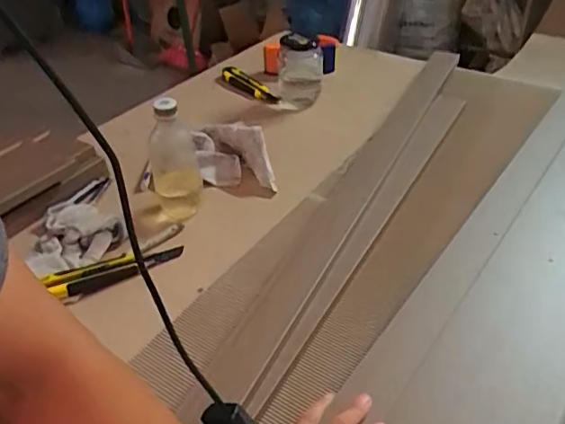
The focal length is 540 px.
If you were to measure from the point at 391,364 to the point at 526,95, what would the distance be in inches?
27.35

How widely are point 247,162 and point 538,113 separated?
0.582m

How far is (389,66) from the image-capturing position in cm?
99.9

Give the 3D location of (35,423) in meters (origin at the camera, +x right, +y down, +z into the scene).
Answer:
(-0.143, 0.123, 0.315)

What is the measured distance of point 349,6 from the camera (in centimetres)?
196.2

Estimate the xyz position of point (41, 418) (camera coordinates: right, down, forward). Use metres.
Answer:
(-0.139, 0.119, 0.314)

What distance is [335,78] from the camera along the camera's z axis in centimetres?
104.0

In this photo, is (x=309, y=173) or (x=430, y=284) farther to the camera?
(x=309, y=173)

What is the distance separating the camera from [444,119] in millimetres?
889

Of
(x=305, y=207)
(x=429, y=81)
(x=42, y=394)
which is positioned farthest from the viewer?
(x=429, y=81)

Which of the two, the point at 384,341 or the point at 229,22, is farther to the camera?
the point at 229,22

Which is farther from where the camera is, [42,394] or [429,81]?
[429,81]

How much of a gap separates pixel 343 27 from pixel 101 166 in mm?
1516

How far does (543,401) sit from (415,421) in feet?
0.398

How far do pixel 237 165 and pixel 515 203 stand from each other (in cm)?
39.2

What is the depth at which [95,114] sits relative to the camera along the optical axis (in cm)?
205.5

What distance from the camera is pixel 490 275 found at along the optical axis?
24.13 inches

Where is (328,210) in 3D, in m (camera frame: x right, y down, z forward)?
(0.063, -0.002, 0.741)

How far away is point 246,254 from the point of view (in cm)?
69.5

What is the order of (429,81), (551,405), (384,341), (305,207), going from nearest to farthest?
(551,405)
(384,341)
(305,207)
(429,81)

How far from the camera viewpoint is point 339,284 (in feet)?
1.997

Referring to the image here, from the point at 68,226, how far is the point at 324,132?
0.479 m

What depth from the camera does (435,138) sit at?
33.60 inches
